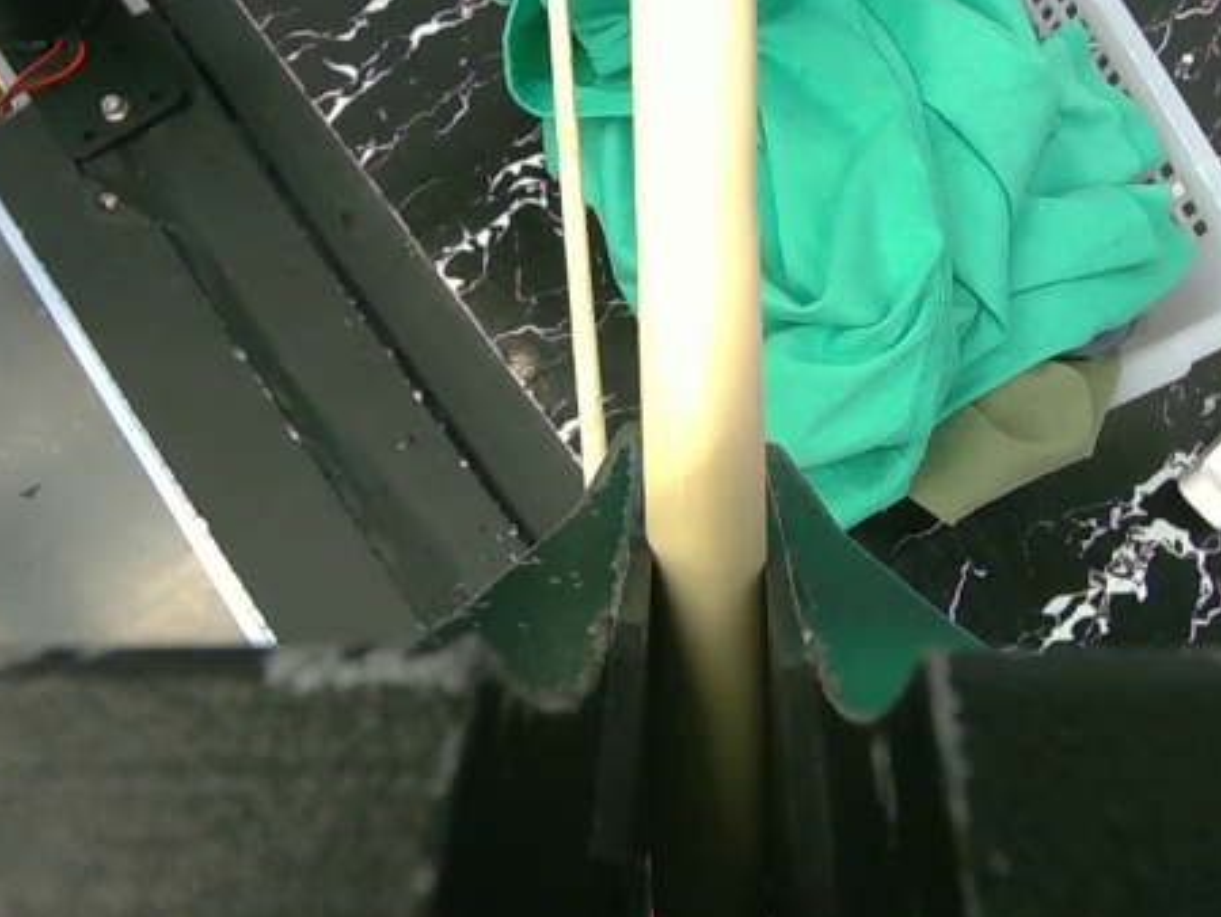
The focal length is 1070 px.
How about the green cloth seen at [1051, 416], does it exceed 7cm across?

no

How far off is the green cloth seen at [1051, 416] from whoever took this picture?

40.4cm

